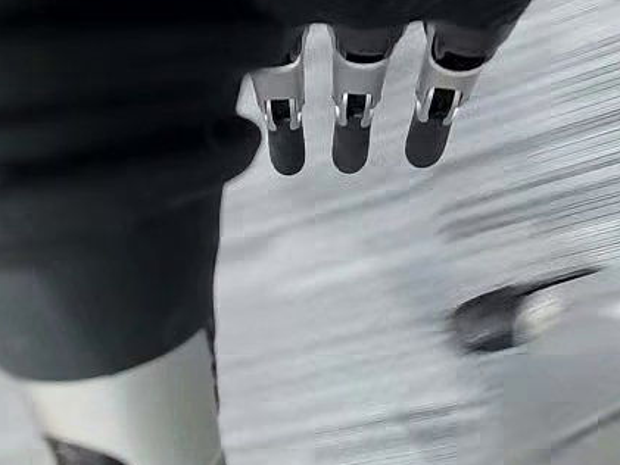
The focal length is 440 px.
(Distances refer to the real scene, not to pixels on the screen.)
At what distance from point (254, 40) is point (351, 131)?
13.3cm

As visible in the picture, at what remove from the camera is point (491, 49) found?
4.95 inches

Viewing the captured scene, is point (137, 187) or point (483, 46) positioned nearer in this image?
point (137, 187)

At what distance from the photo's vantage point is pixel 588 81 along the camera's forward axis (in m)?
0.53

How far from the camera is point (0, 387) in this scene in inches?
25.63

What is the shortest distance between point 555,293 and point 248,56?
0.52 meters

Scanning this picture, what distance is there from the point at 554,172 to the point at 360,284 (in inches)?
10.08

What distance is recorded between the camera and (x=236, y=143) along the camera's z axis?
0.226ft

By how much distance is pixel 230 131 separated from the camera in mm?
68

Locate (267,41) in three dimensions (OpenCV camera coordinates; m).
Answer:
(-0.006, -0.027, 0.065)

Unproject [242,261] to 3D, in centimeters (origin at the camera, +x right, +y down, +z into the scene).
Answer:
(-9.0, 3.8, 58.6)

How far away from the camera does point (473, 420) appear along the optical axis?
18.87 inches

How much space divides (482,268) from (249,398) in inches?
12.65

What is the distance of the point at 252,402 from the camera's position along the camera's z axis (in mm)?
543

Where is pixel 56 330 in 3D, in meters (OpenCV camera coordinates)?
(-0.035, 0.014, 0.061)

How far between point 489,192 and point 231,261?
33.2 centimetres

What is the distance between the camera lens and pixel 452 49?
0.12 meters

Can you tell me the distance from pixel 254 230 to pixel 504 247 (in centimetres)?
30.8

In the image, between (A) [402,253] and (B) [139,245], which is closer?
(B) [139,245]

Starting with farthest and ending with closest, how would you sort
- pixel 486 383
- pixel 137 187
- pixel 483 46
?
1. pixel 486 383
2. pixel 483 46
3. pixel 137 187

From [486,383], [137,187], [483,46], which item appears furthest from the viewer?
[486,383]

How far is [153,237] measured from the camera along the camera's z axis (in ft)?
0.21

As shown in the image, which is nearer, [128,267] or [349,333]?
[128,267]
